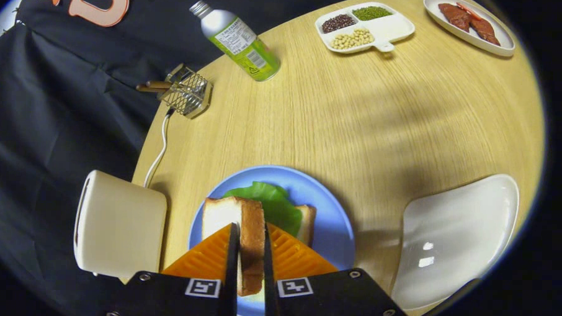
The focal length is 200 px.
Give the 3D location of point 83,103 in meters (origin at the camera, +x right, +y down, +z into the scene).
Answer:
(-0.943, -0.287, 0.596)

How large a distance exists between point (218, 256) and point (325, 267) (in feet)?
0.190

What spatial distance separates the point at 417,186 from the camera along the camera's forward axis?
15.6 centimetres

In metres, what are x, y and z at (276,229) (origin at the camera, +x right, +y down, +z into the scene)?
(-0.001, 0.058, 0.136)

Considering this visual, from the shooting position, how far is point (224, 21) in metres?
0.224

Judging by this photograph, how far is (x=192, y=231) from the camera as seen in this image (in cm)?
23.2

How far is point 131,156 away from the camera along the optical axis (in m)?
0.822

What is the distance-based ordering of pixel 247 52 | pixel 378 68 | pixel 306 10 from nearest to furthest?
pixel 378 68, pixel 247 52, pixel 306 10

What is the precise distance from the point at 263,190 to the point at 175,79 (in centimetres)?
38.3

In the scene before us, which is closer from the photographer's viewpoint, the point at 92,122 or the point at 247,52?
the point at 247,52

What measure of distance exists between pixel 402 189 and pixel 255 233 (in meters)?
0.137

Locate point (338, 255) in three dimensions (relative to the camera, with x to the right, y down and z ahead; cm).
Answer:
(5.3, 9.7, 15.4)

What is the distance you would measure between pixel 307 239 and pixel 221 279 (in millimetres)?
111

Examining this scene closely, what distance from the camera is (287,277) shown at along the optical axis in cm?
8.2

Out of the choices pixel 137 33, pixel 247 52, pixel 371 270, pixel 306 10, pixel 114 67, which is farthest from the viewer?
pixel 114 67

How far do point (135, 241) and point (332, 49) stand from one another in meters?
0.470

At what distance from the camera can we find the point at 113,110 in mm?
718

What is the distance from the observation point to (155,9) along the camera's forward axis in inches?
14.89

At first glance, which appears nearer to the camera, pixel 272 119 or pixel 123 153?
pixel 272 119

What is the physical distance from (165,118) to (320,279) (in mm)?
604

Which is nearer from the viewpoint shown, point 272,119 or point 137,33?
point 272,119

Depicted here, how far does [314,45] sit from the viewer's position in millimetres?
318

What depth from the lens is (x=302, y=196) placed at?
0.657ft
